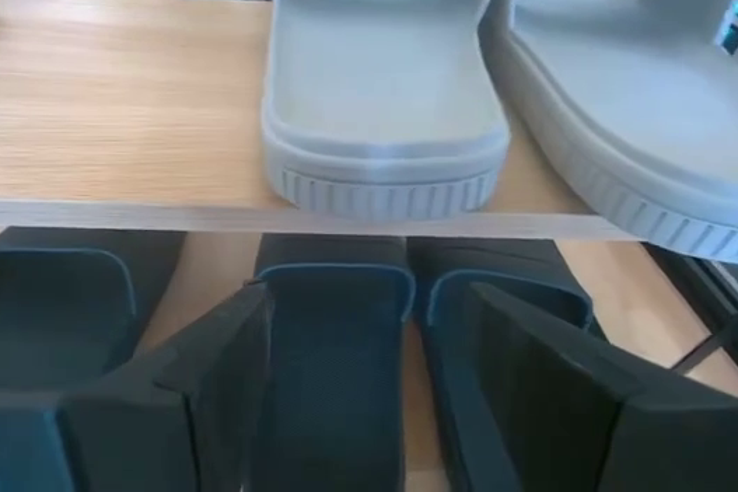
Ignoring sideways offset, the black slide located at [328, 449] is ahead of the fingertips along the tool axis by 7.2 centimetres.
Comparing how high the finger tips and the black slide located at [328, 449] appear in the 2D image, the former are higher.
